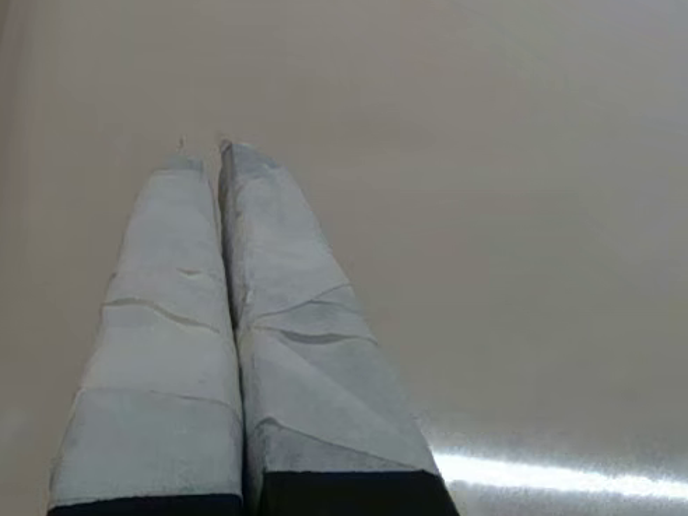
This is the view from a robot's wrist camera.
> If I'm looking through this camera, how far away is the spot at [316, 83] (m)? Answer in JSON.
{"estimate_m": 0.277}
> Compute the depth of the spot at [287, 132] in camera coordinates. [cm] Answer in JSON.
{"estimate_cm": 26.7}
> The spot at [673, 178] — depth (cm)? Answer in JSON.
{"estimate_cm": 28.2}
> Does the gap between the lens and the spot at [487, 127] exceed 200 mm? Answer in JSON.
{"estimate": true}
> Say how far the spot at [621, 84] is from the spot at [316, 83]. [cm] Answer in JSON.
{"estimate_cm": 9.1}
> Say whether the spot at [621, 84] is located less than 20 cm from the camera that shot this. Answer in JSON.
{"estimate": false}
